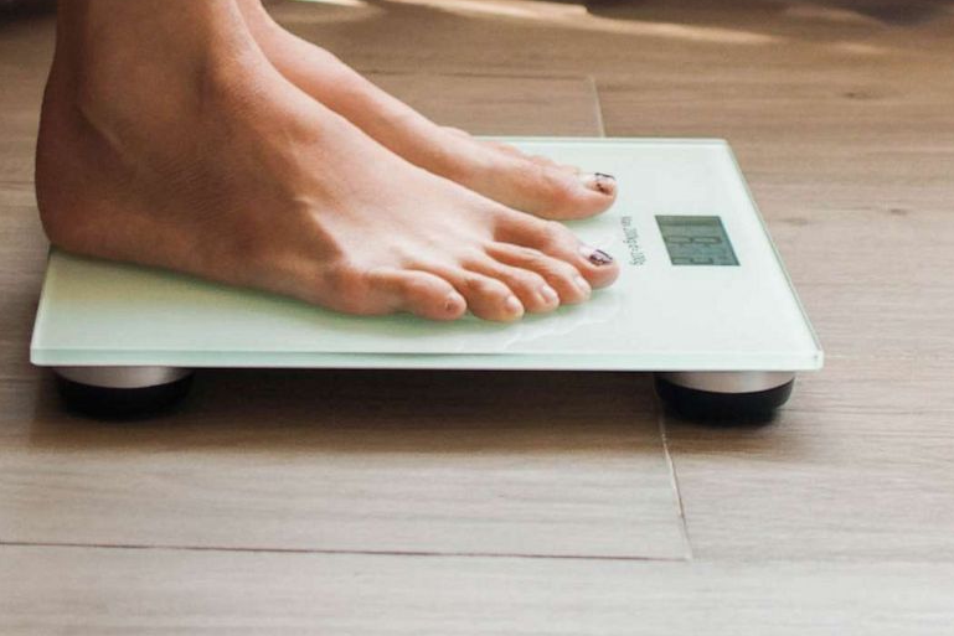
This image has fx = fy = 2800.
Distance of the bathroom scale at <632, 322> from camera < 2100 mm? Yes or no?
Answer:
Yes
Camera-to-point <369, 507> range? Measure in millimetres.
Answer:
Roughly 1022 mm
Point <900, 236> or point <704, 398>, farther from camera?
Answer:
Point <900, 236>
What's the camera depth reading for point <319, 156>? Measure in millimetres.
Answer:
Roughly 1134 mm
